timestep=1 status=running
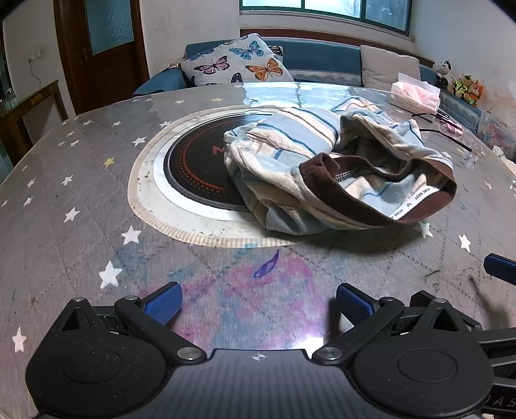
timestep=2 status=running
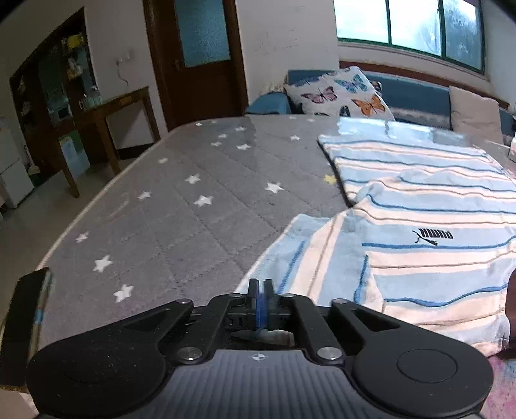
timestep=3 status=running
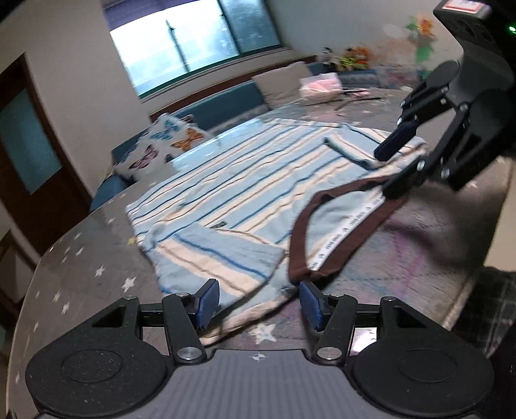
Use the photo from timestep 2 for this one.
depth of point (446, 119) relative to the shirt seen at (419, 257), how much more approximately 121.8 cm
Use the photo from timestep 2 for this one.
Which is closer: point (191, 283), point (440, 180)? point (191, 283)
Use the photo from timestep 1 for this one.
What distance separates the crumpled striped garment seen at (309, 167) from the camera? approximately 15.5 cm
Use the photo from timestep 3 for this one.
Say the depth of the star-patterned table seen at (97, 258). approximately 35.0 cm
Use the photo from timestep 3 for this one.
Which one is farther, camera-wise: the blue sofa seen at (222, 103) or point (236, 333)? the blue sofa seen at (222, 103)
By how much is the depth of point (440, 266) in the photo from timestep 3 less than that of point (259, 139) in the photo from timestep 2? 29.1 cm
